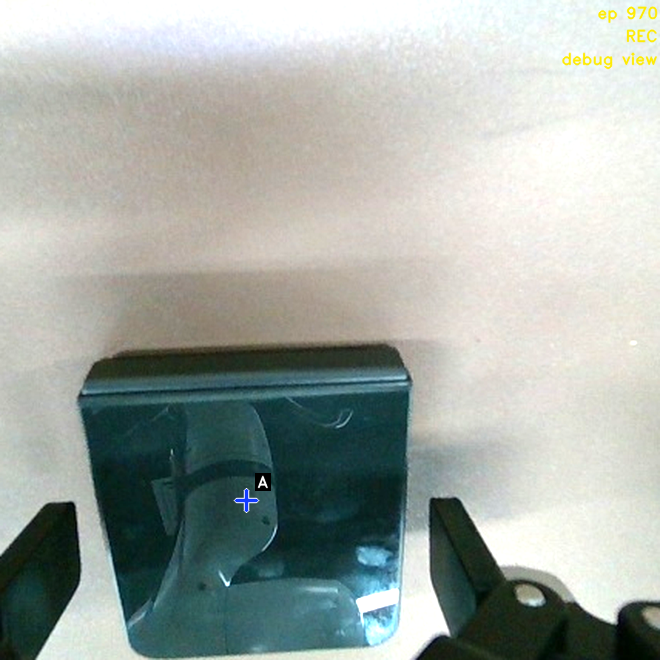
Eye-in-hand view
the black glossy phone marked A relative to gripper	Left by 0 inches; up by 1 inch; back by 1 inch.
